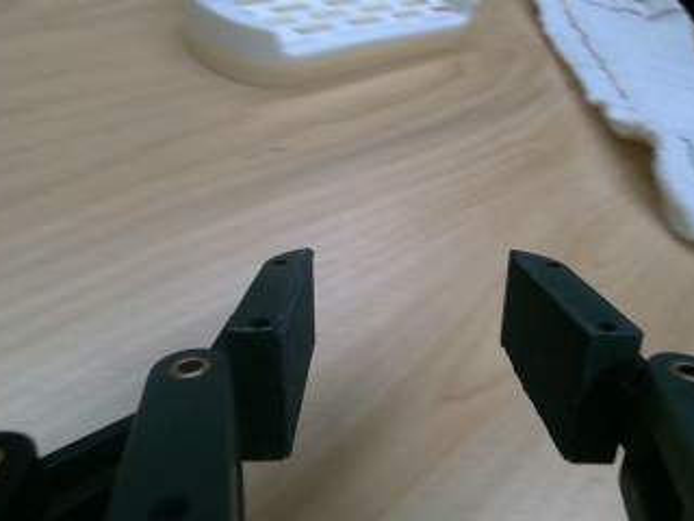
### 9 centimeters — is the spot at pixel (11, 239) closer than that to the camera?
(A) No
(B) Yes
A

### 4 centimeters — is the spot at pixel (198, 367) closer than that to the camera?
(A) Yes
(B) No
B

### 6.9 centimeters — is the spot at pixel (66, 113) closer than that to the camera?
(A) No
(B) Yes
A

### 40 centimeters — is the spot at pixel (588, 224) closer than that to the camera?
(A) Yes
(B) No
A

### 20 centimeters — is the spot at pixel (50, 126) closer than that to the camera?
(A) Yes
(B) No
A

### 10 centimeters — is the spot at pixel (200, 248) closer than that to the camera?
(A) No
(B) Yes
A

